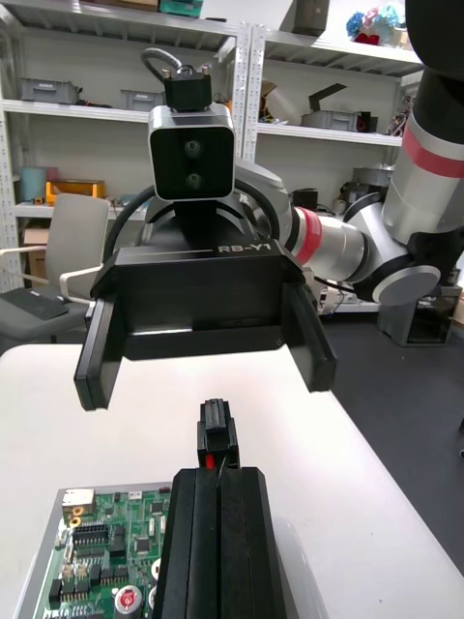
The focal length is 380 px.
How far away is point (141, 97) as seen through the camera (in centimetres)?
216.4

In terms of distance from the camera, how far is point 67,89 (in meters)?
2.07

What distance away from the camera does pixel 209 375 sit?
2.781 feet

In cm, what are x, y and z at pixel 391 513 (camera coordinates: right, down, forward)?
(23.3, 29.3, 53.6)

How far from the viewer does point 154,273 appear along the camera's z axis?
0.20 m

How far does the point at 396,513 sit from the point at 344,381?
1759mm

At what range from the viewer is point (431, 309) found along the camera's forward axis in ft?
8.73

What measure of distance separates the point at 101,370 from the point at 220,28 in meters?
2.49

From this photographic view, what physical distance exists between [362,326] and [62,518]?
2957 mm

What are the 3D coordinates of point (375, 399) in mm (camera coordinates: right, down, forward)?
(804, 504, 2069)

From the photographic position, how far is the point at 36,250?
2005mm

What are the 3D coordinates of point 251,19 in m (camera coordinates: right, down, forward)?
(0.146, -1.827, 2.373)

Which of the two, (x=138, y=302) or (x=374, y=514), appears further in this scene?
(x=374, y=514)

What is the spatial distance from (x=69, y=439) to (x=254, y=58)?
90.23 inches

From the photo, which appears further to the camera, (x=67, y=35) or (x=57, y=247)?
(x=67, y=35)

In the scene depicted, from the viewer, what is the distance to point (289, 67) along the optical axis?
265.5 cm

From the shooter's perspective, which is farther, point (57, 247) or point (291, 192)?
point (291, 192)

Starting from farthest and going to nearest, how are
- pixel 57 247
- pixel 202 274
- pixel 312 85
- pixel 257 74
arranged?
pixel 312 85 → pixel 257 74 → pixel 57 247 → pixel 202 274

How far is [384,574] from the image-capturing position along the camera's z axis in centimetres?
45.2

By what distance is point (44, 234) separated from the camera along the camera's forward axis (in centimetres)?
231.4

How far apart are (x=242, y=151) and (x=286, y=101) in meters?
0.70

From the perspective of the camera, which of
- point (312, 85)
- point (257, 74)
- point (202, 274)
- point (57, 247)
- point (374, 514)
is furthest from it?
point (312, 85)

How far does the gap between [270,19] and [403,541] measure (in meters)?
2.86
